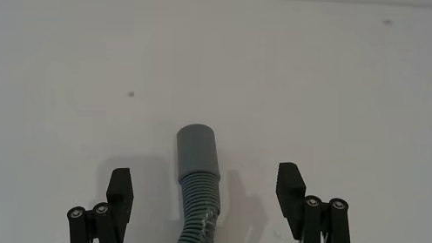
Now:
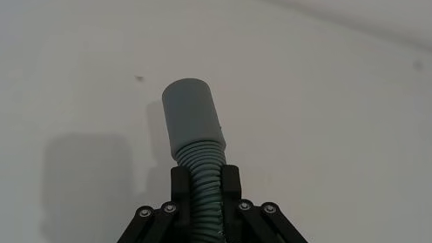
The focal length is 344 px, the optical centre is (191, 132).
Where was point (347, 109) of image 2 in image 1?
[322, 80]
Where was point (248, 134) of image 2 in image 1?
[233, 124]
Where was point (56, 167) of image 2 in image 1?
[71, 189]
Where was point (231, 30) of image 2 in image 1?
[204, 33]
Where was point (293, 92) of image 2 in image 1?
[269, 77]
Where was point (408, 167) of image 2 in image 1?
[386, 122]
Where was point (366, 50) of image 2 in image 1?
[334, 20]
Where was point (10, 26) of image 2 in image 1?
[11, 77]
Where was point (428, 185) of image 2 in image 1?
[407, 134]
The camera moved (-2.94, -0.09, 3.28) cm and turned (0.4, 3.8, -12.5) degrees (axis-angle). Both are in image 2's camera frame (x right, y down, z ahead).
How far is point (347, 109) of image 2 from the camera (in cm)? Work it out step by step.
In image 1: (322, 80)
Lens distortion: small
Corrected for the turn = (322, 80) rotated by (-0.4, -3.8, 12.5) degrees = (304, 110)
Shift in x = 304 - 347 = -43 px
Pixels from centre = 304 - 191 = 113 px
Depth = (focal length * move right - pixels from centre * move ahead) / shift = (344 * (-2.94) - 113 * 3.28) / (-43) = (-1011.36 - 370.64) / (-43) = -1382 / (-43) = 32.1 cm
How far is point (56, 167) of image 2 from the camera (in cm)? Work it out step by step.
In image 1: (71, 189)
Lens distortion: small
Corrected for the turn = (71, 189) rotated by (-0.4, -3.8, 12.5) degrees = (35, 162)
Shift in x = 35 - 56 = -21 px
Pixels from centre = 35 - 191 = -156 px
Depth = (focal length * move right - pixels from centre * move ahead) / shift = (344 * (-2.94) - (-156) * 3.28) / (-21) = (-1011.36 - (-511.68)) / (-21) = -499.68 / (-21) = 23.8 cm
